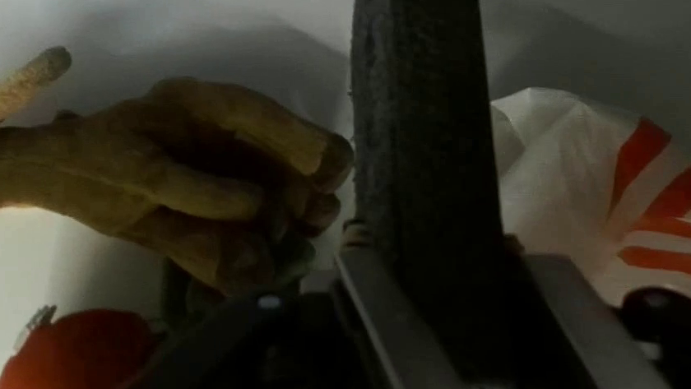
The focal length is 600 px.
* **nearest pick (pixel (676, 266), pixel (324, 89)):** pixel (676, 266)
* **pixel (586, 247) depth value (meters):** 0.318
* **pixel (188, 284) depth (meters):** 0.296
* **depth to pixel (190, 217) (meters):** 0.292
